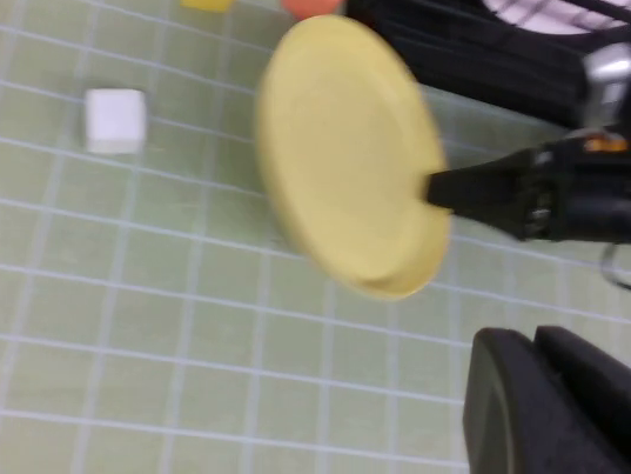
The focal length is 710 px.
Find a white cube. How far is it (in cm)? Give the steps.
Location: (115, 112)
Opposite edges: (116, 89), (116, 153)
Size in the image = 153 - 89 = 64 px
Real size ≈ 4.2 cm
Distance = focal length * real size / size in the image = 710 * 4.2 / 64 = 46.6 cm
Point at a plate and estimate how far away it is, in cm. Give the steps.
Location: (350, 149)
Opposite edges: (309, 19), (392, 297)
Size in the image = sqrt((392 - 309)^2 + (297 - 19)^2) = 290 px
Real size ≈ 19.2 cm
Distance = focal length * real size / size in the image = 710 * 19.2 / 290 = 47.0 cm
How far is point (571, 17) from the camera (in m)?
0.606
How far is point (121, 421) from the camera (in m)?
0.415
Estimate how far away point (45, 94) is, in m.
0.486
